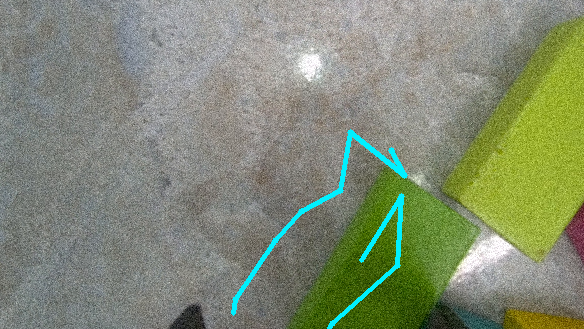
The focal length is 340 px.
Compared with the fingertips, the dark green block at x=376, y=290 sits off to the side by 0.7 inches right.
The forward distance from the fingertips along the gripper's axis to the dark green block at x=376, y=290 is 0.2 inches.
